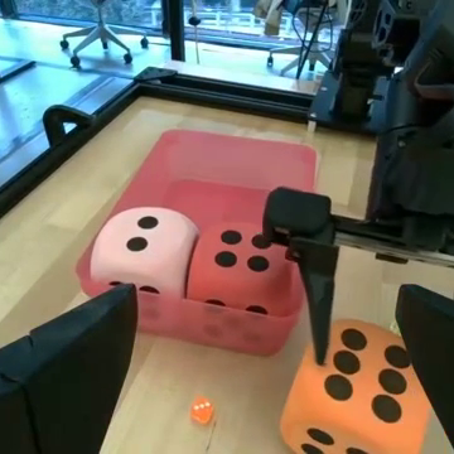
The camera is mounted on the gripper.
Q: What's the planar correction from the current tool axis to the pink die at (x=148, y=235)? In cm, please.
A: 7.4 cm left, 6.2 cm down.
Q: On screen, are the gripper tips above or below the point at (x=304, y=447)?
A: Above.
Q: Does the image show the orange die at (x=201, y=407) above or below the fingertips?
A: Below.
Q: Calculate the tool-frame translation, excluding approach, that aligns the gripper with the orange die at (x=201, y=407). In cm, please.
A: 2.9 cm left, 17.5 cm down.
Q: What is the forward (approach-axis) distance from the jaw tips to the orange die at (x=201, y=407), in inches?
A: 5.8 in.
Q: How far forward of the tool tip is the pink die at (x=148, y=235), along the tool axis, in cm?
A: 21.6 cm.
